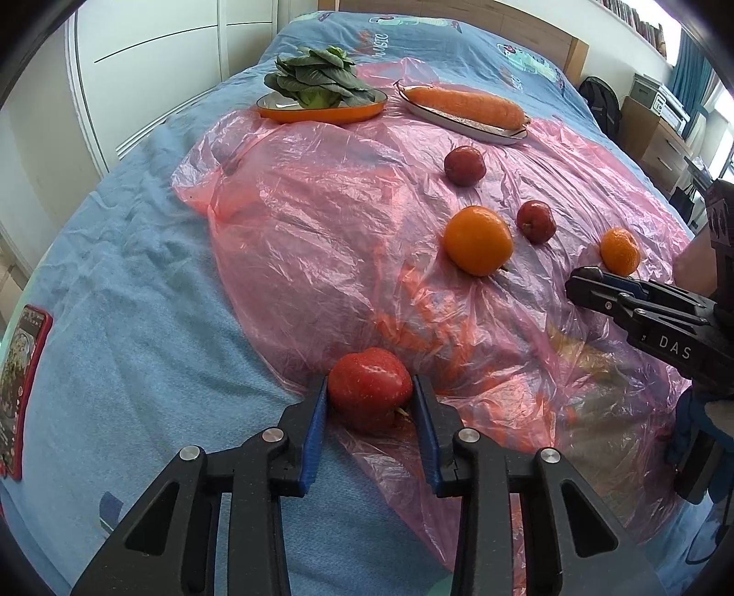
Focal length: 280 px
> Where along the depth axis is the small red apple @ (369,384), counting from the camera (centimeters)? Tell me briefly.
In camera coordinates, the small red apple @ (369,384) has a depth of 10.1 centimeters.
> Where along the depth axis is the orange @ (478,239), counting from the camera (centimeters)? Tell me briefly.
In camera coordinates, the orange @ (478,239) has a depth of 14.0 centimeters.
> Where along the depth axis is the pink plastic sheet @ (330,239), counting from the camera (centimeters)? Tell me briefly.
In camera coordinates, the pink plastic sheet @ (330,239) has a depth of 14.2 centimeters.
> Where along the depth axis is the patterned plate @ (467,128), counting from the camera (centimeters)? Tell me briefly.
In camera coordinates, the patterned plate @ (467,128) has a depth of 26.4 centimeters.
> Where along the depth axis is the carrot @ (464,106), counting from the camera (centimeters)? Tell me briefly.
In camera coordinates, the carrot @ (464,106) has a depth of 27.7 centimeters.
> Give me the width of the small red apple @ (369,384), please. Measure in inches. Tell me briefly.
Width-wise, the small red apple @ (369,384) comes in at 1.2 inches.
